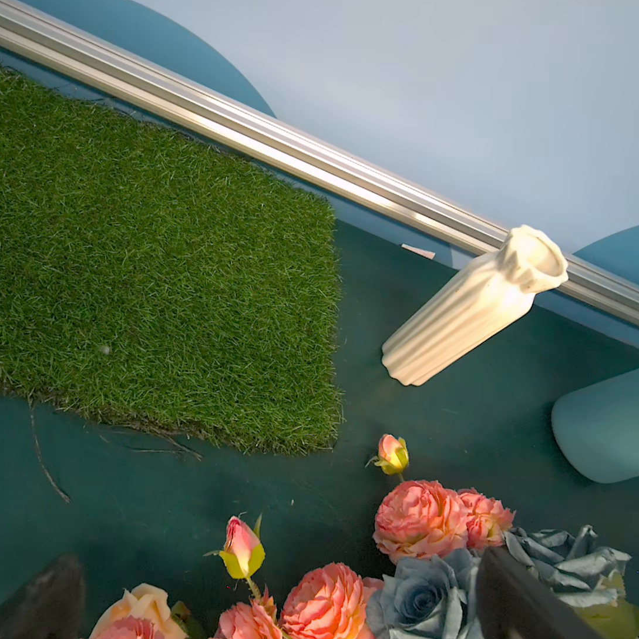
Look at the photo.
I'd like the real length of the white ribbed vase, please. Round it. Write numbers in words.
Seventeen centimetres
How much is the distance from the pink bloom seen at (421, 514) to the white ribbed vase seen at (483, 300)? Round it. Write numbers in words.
Sixteen centimetres
